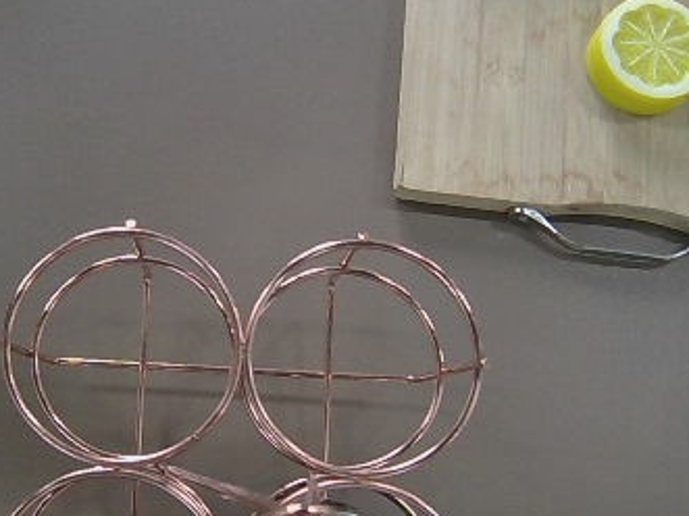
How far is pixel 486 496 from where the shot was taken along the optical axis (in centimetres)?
48.0

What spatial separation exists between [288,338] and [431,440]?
0.285ft

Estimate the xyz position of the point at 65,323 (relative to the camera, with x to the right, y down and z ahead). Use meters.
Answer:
(-0.139, 0.032, 0.471)

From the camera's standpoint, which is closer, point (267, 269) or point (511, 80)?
point (267, 269)

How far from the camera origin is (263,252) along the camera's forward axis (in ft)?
1.639

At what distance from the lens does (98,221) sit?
491mm

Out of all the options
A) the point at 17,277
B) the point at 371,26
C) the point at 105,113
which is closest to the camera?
the point at 17,277

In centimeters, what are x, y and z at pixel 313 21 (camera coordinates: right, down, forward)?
(-1.8, -13.0, 54.5)

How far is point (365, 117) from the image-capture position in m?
0.532

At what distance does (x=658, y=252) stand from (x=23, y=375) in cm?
33.5

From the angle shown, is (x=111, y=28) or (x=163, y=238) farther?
(x=111, y=28)

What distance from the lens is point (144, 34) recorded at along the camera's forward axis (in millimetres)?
527

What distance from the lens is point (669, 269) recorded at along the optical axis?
0.533 m

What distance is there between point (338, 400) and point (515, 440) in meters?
0.090

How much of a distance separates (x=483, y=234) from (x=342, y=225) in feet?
0.245

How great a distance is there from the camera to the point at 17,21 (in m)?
0.517

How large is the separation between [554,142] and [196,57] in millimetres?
195

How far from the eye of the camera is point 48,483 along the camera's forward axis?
17.56 inches

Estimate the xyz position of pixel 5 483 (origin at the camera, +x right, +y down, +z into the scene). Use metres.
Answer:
(-0.162, 0.108, 0.443)

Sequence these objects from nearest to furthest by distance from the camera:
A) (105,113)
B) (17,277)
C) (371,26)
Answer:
(17,277), (105,113), (371,26)

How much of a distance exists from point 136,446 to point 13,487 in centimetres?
6.2

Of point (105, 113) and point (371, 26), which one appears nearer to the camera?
point (105, 113)

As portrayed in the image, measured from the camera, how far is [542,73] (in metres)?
0.543
